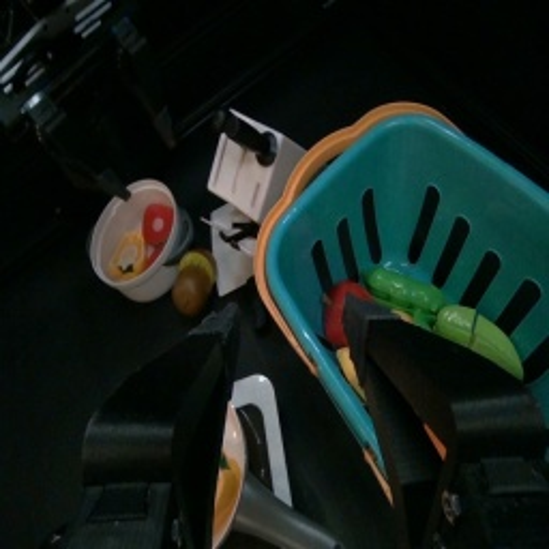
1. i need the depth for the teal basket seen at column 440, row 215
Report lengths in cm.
~30.2 cm
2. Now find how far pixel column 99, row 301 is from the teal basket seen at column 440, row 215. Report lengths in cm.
~45.4 cm
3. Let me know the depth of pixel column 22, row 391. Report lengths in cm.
~46.4 cm
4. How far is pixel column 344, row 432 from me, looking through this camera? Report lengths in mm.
~330 mm
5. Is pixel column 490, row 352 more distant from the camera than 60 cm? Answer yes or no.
No
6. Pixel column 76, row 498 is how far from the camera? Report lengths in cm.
~37.9 cm
